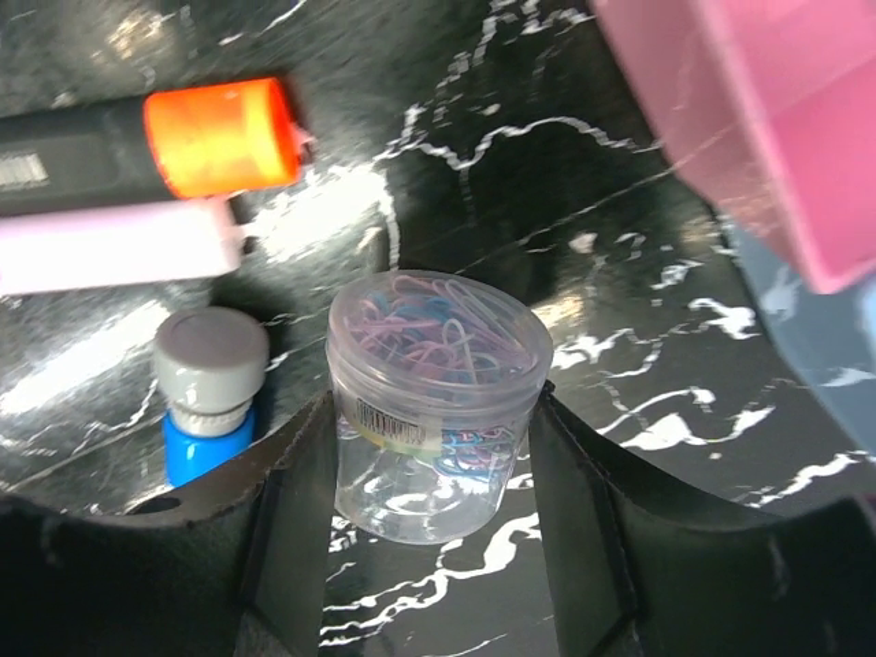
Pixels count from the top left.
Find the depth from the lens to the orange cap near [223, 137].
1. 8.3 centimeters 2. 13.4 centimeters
2
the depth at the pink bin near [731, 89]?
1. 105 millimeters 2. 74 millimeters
2
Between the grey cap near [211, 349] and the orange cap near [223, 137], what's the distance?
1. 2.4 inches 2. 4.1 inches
1
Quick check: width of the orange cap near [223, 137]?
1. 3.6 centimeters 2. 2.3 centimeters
1
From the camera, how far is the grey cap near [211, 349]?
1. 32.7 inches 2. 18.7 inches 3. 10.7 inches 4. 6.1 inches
4
